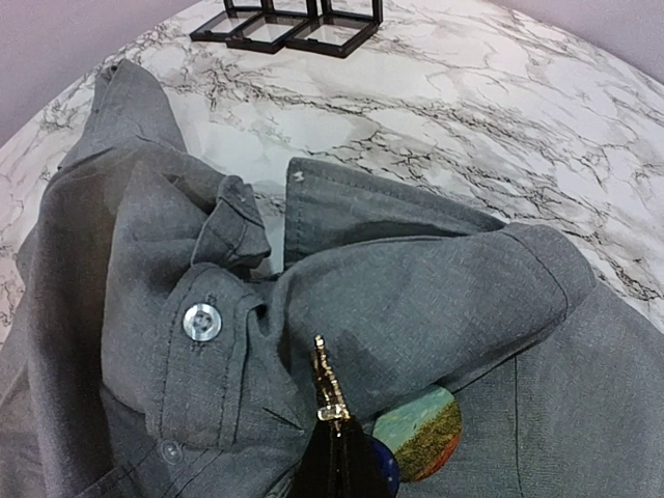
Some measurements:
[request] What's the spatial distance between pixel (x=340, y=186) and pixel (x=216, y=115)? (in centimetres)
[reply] 17.7 centimetres.
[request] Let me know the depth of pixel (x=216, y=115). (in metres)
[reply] 0.266 metres.
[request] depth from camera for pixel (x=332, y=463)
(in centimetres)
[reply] 6.7 centimetres.
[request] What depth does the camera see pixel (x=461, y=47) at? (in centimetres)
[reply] 29.0 centimetres.
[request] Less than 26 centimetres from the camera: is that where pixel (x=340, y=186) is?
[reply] Yep.
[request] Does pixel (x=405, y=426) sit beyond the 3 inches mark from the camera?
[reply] Yep.
